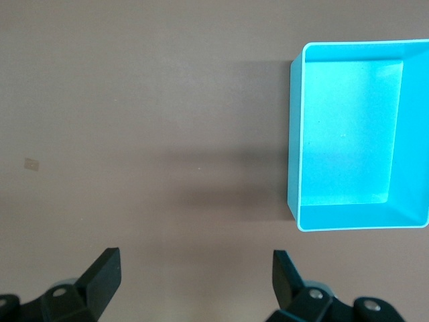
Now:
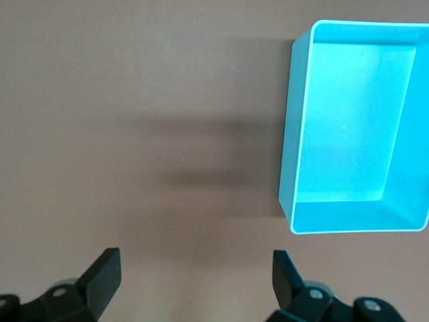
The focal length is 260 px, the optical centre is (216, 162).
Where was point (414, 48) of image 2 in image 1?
[401, 61]
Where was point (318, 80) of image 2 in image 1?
[315, 93]
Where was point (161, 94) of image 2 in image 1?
[179, 112]
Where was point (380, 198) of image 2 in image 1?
[385, 200]
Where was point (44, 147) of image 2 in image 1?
[81, 160]
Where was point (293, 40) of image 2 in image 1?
[291, 61]
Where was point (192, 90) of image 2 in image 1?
[205, 107]
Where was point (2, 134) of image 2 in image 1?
[48, 150]
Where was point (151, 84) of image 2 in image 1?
[170, 104]
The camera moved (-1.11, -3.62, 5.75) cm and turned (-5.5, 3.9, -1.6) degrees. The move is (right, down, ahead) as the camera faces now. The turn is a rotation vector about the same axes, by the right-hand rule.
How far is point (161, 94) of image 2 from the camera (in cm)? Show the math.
Match in image 1: (179, 112)
Lens distortion: small
Without the rotation = (179, 112) rotated by (5.5, -3.9, 1.6) degrees = (161, 83)
Disparity in y = 83 - 94 = -11 px
Pixels from centre = 83 - 162 = -79 px
Depth = (focal length * move down - pixels from centre * move ahead) / disparity = (260 * (-3.62) - (-79) * 5.75) / (-11) = (-941.2 - (-454.25)) / (-11) = -486.95 / (-11) = 44.3 cm
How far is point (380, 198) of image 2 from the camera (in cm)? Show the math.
Match in image 1: (385, 200)
Lens distortion: small
Without the rotation = (385, 200) rotated by (5.5, -3.9, 1.6) degrees = (359, 178)
Disparity in x = 359 - 380 = -21 px
Pixels from centre = 359 - 216 = 143 px
Depth = (focal length * move right - pixels from centre * move ahead) / disparity = (260 * (-1.11) - 143 * 5.75) / (-21) = (-288.6 - 822.25) / (-21) = -1110.85 / (-21) = 52.9 cm
